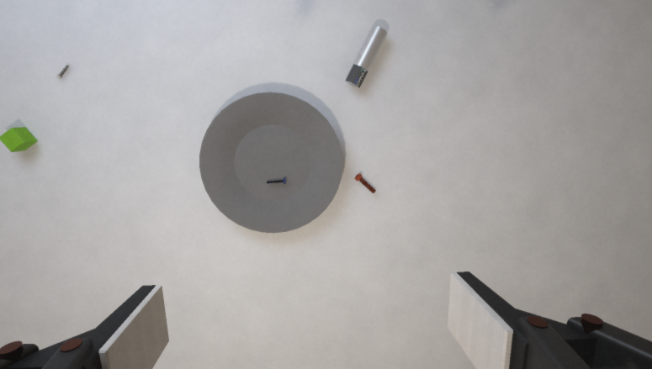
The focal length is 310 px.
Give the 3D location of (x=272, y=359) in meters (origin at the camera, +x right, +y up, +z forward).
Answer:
(-0.075, -0.240, 0.431)

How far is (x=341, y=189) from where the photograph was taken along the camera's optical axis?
1.270 ft

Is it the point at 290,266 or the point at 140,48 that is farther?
the point at 290,266

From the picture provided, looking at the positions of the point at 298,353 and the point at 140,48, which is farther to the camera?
the point at 298,353

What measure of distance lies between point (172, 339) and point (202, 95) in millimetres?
320

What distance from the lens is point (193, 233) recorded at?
38.3 centimetres

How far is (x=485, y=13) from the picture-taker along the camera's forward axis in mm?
356

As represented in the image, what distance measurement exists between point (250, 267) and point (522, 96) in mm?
396

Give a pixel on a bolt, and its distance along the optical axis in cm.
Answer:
[275, 181], 36.9 cm

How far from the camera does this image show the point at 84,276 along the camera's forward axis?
382 millimetres

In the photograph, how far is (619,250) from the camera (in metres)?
0.441

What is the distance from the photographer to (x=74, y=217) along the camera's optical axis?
365mm

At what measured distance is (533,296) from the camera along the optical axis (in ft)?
1.460

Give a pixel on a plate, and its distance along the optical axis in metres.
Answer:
(268, 154), 0.366 metres

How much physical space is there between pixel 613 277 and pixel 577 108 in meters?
0.247

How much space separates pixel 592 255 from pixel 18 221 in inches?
28.91

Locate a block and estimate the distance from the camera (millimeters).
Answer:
(18,139), 323 millimeters

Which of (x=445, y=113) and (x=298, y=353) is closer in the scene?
(x=445, y=113)

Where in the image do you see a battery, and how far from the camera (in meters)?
(366, 56), 0.338 meters

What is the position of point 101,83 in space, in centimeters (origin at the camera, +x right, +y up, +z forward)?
(-25.0, 11.2, 33.6)

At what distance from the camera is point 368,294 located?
16.63 inches
